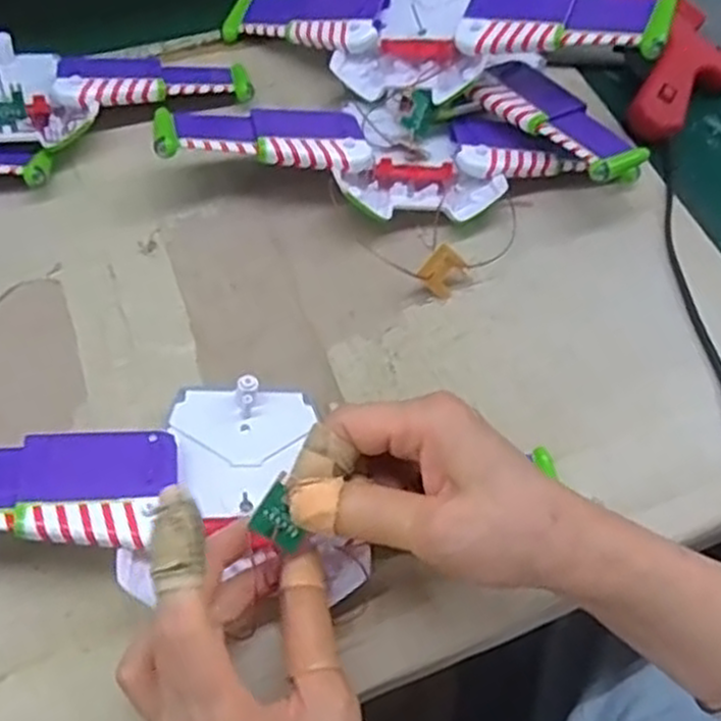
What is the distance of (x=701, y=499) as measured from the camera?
1.287 ft

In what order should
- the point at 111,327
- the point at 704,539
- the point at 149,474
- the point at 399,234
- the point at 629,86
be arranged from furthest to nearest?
the point at 629,86 > the point at 399,234 > the point at 111,327 > the point at 704,539 > the point at 149,474

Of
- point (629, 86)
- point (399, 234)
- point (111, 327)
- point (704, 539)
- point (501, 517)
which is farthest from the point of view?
point (629, 86)

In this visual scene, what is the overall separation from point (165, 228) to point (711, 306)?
32.2 centimetres

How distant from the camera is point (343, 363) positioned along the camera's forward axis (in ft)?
1.38

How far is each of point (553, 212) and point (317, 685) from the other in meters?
0.31

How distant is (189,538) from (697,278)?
341mm

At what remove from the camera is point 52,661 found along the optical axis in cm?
33.8

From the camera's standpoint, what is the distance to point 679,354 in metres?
0.44

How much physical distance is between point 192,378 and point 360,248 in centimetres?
12.7

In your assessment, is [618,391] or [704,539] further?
[618,391]

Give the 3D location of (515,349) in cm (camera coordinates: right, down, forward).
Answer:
(8.6, -0.6, 43.5)

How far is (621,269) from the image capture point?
46.8cm

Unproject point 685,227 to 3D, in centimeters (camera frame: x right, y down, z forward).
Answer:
(20.3, -8.3, 48.3)

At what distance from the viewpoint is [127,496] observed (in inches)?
13.26

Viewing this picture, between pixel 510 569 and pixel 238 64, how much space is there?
15.17 inches

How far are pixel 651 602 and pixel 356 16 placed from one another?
1.283 ft

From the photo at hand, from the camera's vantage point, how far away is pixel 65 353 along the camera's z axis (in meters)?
0.41

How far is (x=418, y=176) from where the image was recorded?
18.39 inches

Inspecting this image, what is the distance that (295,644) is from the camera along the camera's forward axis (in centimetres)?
30.9

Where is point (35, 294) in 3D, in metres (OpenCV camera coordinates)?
(-0.179, -0.037, 0.435)

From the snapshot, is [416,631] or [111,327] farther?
[111,327]

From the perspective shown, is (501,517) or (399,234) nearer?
(501,517)
